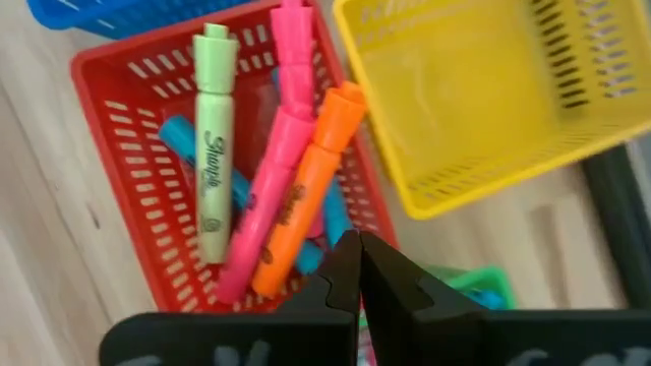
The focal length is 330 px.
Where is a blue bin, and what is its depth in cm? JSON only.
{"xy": [116, 19], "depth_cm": 14.9}
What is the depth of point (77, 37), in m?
0.19
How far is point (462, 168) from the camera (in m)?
0.20
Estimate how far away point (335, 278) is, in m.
0.07
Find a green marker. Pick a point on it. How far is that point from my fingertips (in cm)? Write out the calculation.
Where the fingertips would meet: pixel (358, 240), depth ≈ 10.9 cm
Green marker: pixel (216, 49), depth ≈ 14.3 cm
Forward = object depth - fingertip depth = 14.3 - 10.9 = 3.4 cm
Right of the fingertips ≈ -5.9 cm
Down from the fingertips ≈ -7.8 cm
Straight-line distance = √(forward² + right² + down²) = √(3.4² + (-5.9)² + (-7.8)²) = 10.4 cm
